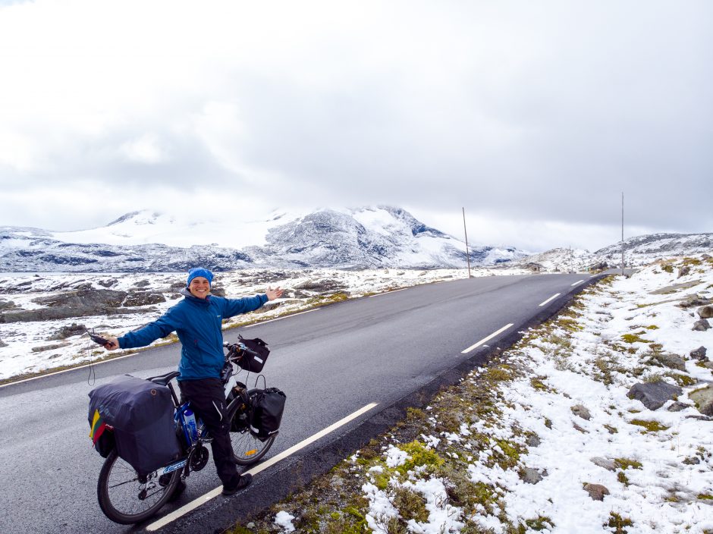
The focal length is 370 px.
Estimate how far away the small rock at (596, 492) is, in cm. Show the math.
Edges: (583, 489), (609, 492)
True span: about 36.3 cm
Span in the image = sqrt((609 - 583)^2 + (492 - 489)^2) = 26 px
Distance = focal length * true span / span in the image = 370 * 36.3 / 26 = 516.6 cm
